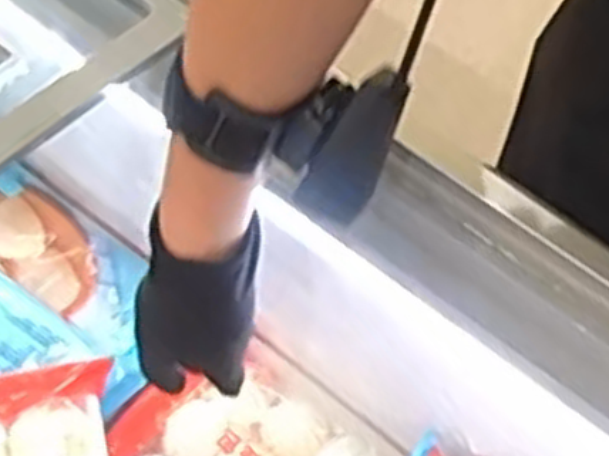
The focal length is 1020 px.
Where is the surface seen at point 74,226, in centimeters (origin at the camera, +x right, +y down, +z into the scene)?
(-18.1, 0.1, 85.0)

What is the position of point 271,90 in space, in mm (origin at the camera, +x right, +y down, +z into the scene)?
(-13, -55, 424)

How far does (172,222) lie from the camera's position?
0.478 m

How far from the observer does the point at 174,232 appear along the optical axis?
48.3 centimetres

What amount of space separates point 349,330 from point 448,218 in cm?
14.1

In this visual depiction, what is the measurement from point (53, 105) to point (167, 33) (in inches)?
2.75

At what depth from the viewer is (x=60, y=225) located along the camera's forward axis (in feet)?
2.786

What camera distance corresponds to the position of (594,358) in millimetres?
497

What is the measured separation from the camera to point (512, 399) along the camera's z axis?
58.1cm

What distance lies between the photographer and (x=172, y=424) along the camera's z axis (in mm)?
759

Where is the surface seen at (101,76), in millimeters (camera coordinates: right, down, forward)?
(-99, -74, 533)

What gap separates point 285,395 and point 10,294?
212 mm

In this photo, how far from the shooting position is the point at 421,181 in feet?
1.701

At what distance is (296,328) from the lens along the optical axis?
680 mm

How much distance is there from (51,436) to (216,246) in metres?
0.258

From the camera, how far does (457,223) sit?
520 millimetres
